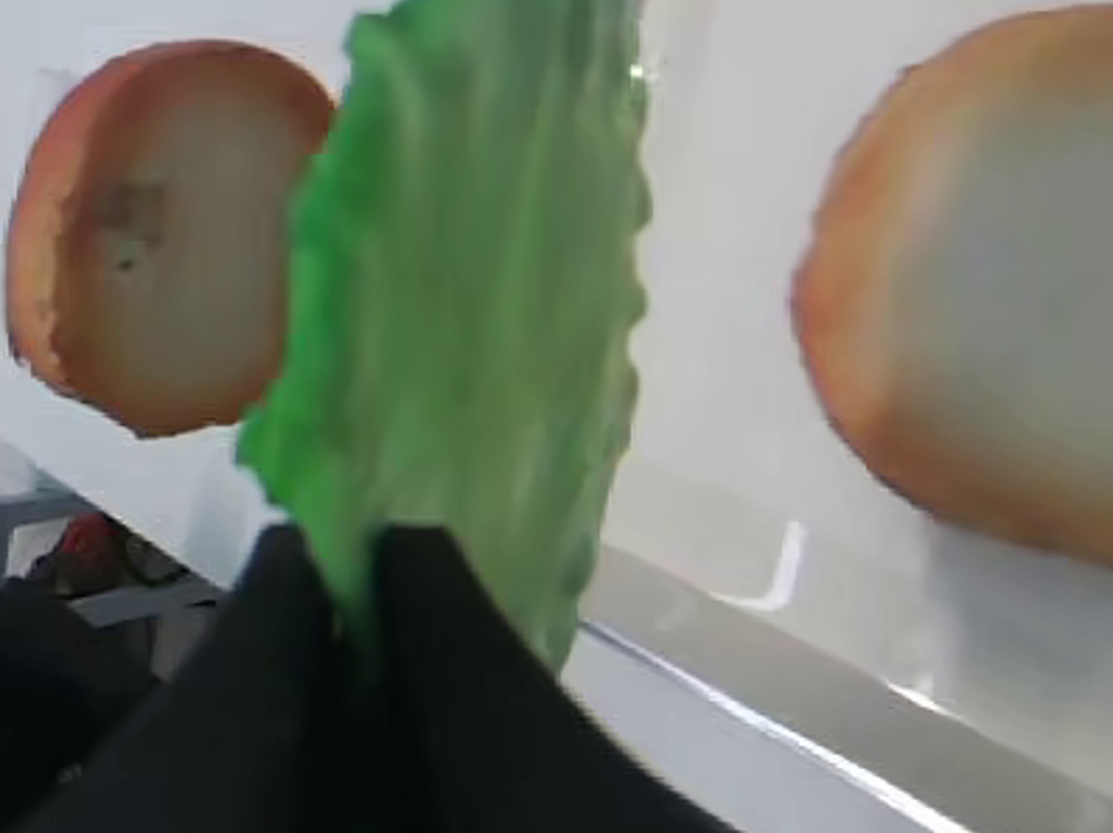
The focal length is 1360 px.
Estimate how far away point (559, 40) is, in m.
0.14
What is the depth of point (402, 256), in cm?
11.9
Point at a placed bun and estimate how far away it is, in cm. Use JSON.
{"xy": [1019, 293], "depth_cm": 23.6}
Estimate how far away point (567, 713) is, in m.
0.09
